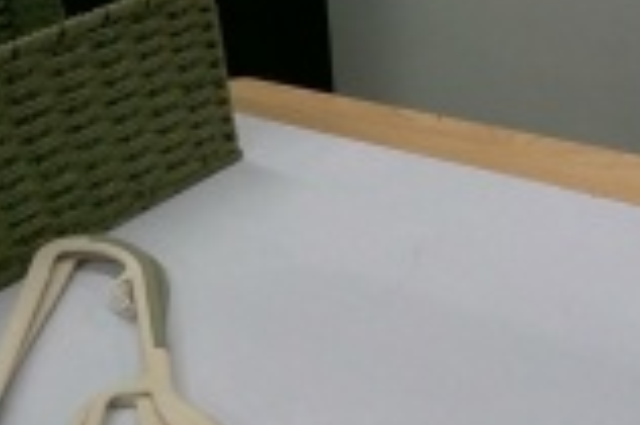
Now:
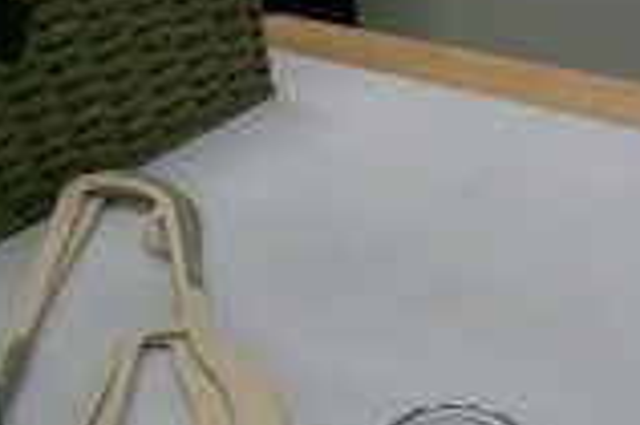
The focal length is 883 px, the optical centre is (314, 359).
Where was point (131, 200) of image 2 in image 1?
[101, 263]
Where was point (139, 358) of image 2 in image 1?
[105, 417]
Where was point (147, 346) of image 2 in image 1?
[113, 405]
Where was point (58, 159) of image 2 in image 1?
[32, 224]
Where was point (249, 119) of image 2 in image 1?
[215, 183]
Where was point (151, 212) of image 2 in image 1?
[120, 275]
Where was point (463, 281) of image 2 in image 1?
[414, 340]
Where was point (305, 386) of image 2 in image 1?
out of view
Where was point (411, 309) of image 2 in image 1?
[364, 367]
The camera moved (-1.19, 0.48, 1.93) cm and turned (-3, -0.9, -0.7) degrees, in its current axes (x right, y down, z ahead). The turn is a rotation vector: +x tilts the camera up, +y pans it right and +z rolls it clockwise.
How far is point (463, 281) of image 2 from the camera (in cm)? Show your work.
Same point in image 1: (414, 340)
Lens distortion: small
With the camera's turn undone = (414, 340) rotated by (3, 0.9, 0.7) degrees = (429, 295)
Shift in x = 429 - 463 = -34 px
Pixels from centre = 429 - 314 = 115 px
Depth = (focal length * move right - pixels from centre * move ahead) / shift = (883 * (-1.19) - 115 * 1.93) / (-34) = (-1050.77 - 221.95) / (-34) = -1272.72 / (-34) = 37.4 cm
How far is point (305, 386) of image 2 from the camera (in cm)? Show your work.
Same point in image 1: out of view, so can't triangulate
Depth by eye ~ 34.3 cm
